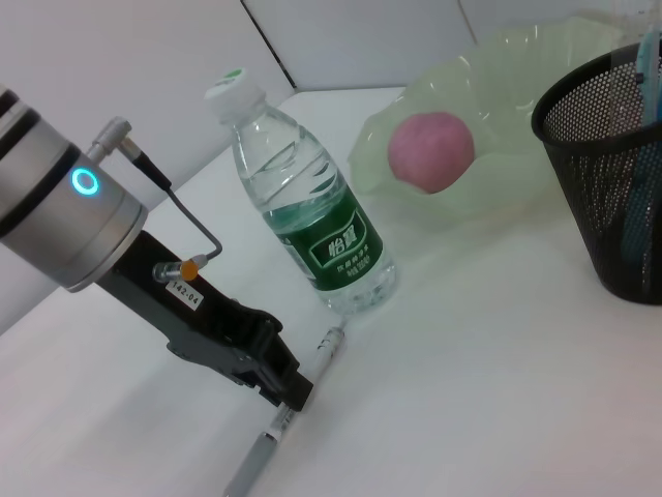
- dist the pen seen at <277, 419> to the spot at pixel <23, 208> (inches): 8
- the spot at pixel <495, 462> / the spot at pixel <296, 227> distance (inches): 7
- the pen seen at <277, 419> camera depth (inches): 15
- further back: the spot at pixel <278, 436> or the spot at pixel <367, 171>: spot at pixel <367, 171>
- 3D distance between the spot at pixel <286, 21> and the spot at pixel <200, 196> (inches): 10
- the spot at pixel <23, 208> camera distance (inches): 11
